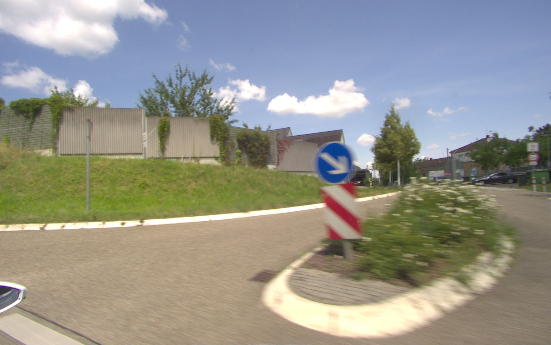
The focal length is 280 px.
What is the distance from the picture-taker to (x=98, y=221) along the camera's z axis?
8378 mm

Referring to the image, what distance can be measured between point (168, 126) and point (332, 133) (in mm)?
30533

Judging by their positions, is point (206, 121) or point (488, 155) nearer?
point (206, 121)

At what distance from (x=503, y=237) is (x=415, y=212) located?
66.2 inches

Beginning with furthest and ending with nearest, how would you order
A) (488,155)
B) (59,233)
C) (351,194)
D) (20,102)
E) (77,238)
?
1. (488,155)
2. (20,102)
3. (59,233)
4. (77,238)
5. (351,194)

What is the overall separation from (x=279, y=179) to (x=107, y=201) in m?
10.8

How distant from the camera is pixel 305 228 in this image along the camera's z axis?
791cm

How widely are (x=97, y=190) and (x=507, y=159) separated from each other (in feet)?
159

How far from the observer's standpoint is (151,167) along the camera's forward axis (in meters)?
16.3

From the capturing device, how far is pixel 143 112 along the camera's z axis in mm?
18818

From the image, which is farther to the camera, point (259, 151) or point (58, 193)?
point (259, 151)

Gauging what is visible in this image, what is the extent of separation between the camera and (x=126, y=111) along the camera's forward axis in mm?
18493

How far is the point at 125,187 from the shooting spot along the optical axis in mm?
14041

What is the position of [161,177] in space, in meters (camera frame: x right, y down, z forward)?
(-6.37, 0.01, 15.72)

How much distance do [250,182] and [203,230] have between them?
10.2 meters

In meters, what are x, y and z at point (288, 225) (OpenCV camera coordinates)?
(0.37, 1.38, 8.46)

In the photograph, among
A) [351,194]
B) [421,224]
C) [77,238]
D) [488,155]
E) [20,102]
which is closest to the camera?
[351,194]

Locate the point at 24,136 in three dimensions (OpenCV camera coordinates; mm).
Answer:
(-16207, -2543, 18171)

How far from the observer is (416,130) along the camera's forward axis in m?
28.2

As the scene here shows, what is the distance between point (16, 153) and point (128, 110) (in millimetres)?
6670

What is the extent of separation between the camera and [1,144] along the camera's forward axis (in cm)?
1861

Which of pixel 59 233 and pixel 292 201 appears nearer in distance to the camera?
pixel 59 233

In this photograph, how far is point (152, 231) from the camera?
7655 mm
